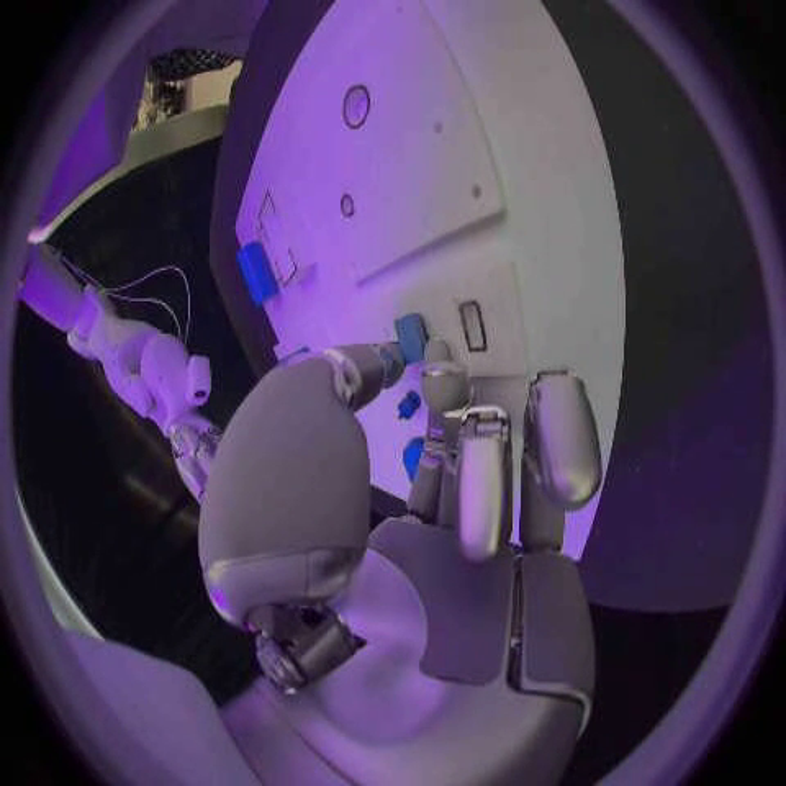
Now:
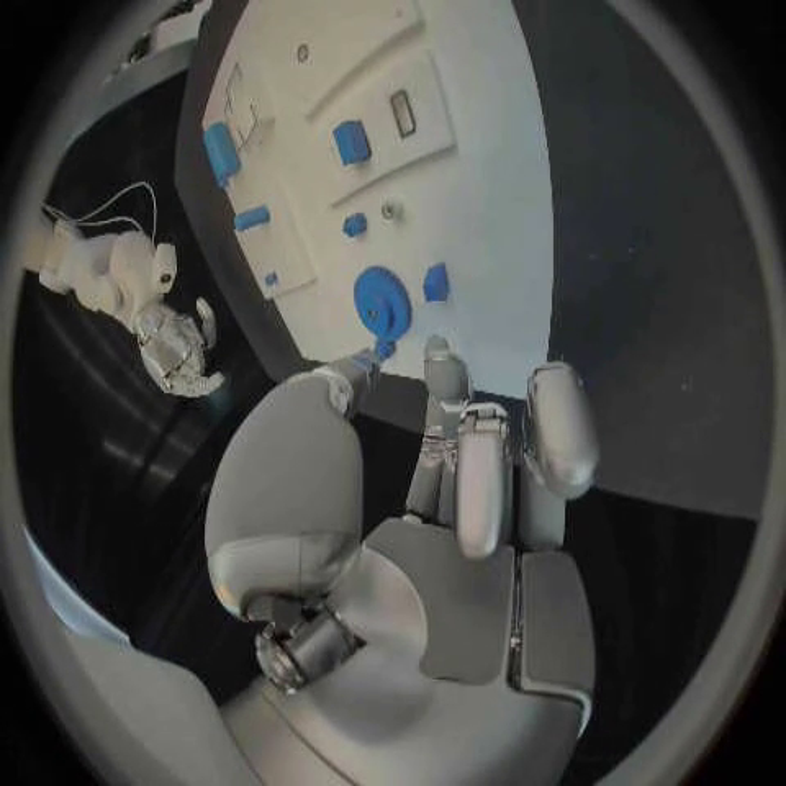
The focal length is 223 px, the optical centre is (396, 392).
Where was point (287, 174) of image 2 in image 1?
[331, 326]
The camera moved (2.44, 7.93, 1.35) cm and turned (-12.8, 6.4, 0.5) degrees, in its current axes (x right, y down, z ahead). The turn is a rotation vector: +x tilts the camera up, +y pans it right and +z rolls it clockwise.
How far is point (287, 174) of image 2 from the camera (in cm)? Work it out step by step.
Match in image 1: (331, 326)
Lens distortion: too large to triangulate
Depth by eye: about 16.0 cm
